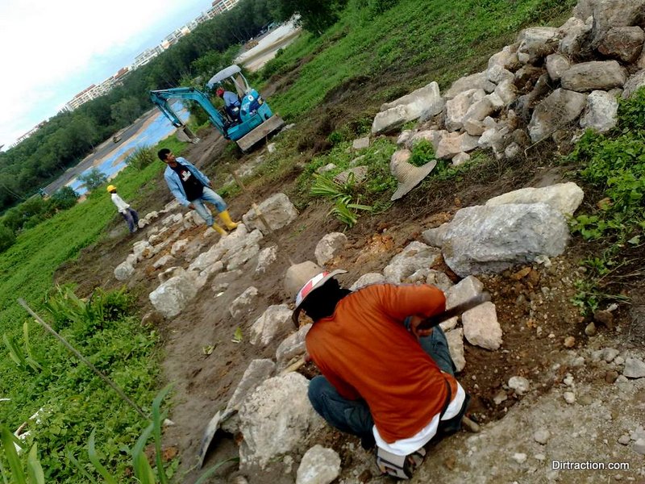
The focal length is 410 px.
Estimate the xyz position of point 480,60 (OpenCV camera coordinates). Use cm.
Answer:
(268, -309, 692)

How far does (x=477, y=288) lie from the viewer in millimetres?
2814

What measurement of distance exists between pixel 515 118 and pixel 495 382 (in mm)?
2981

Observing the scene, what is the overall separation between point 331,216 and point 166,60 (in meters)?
65.0

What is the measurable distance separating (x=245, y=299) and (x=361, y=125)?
13.4 ft

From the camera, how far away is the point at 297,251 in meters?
5.35

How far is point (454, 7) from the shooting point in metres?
11.3

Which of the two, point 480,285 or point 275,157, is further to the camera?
point 275,157

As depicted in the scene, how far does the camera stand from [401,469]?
213cm

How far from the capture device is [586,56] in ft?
12.9

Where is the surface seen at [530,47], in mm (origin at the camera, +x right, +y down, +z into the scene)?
(2408, -2250, 4707)

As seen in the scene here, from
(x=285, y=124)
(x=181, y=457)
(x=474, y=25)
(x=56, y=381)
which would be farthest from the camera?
(x=285, y=124)

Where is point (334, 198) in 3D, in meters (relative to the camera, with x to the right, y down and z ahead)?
(0.17, -0.59, 5.55)

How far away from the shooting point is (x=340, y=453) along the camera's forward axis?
2586 mm

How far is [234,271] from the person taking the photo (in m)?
5.95

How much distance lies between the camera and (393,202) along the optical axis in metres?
4.79

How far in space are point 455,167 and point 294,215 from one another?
8.70 feet

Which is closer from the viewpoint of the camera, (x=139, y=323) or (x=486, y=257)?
(x=486, y=257)

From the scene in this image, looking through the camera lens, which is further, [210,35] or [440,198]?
[210,35]

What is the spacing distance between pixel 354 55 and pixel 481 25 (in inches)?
254

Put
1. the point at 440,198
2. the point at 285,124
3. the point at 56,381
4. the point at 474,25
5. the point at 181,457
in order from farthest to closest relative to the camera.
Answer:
1. the point at 285,124
2. the point at 474,25
3. the point at 56,381
4. the point at 440,198
5. the point at 181,457

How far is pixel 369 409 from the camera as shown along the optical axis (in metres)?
2.24

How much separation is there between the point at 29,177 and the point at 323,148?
50306mm
